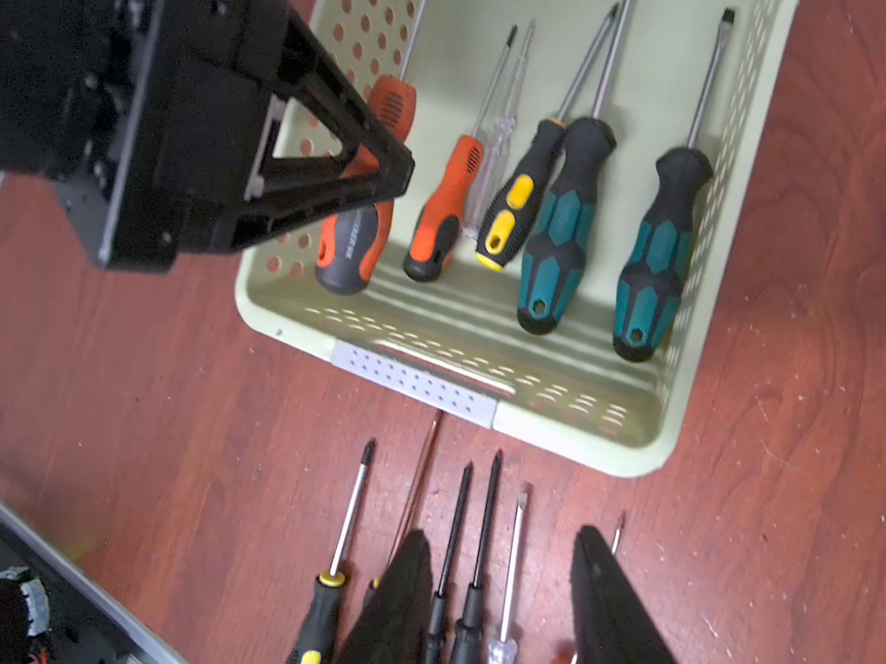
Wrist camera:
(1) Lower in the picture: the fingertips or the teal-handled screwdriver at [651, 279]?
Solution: The fingertips are lower in the picture.
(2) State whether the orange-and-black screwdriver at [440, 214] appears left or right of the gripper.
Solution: Hmm, left.
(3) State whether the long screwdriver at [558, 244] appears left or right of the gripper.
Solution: Hmm, right.
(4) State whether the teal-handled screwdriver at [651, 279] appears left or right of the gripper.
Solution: Hmm, right.
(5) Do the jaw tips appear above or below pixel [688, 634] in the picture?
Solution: In the picture, the jaw tips are above pixel [688, 634].
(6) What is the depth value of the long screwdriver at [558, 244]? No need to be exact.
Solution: Its depth is about 24 cm.
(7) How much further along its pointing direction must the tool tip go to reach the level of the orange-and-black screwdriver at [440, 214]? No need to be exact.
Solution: Something like 20 cm.
